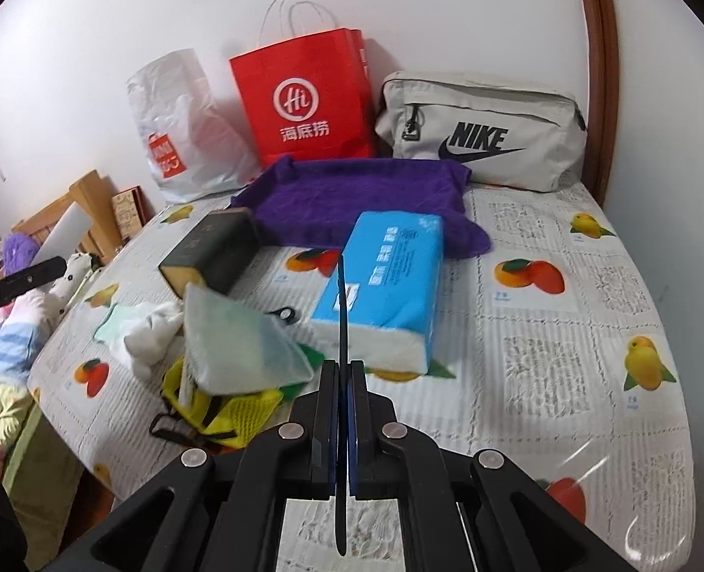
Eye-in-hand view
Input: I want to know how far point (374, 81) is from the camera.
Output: ~53.1 cm.
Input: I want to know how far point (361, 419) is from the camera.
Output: ~8.3 cm.
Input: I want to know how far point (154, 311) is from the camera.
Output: ~33.3 cm.
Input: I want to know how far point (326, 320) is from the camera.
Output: ~22.8 cm.
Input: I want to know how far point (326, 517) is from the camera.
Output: ~16.5 cm.
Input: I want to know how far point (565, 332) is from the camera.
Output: ~23.9 cm.
